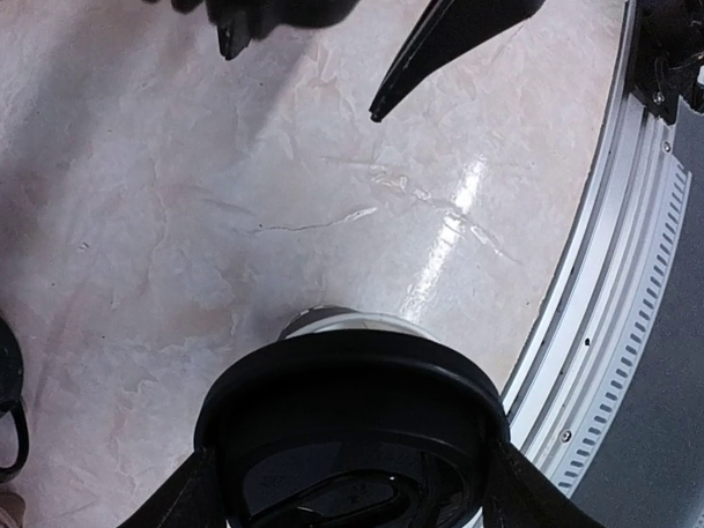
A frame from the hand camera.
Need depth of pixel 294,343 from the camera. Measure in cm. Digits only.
8.7
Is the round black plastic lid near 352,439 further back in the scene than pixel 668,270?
No.
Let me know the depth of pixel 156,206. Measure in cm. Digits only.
22.8
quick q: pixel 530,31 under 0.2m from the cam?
No.
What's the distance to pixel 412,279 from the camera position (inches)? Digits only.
10.1
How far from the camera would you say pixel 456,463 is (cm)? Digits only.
8.3
